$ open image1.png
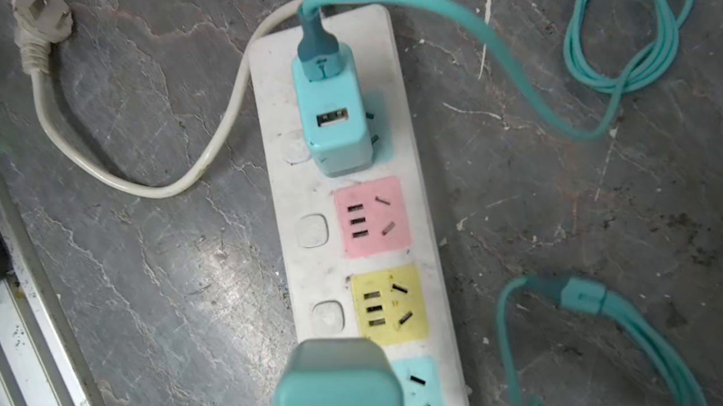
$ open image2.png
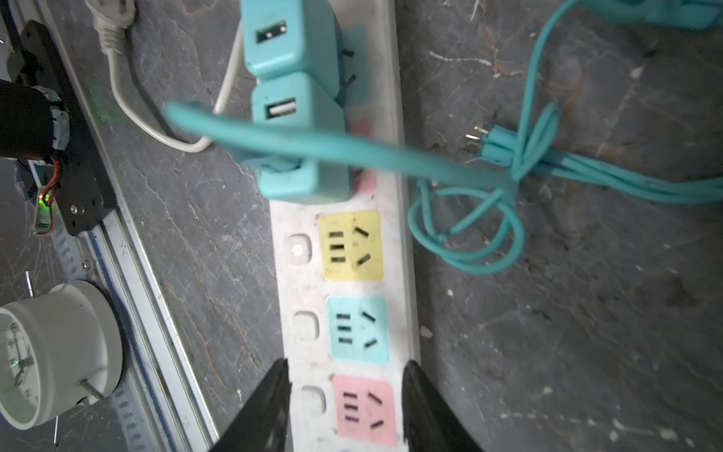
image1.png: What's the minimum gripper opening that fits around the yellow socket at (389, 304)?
I'd say 1.3 inches.

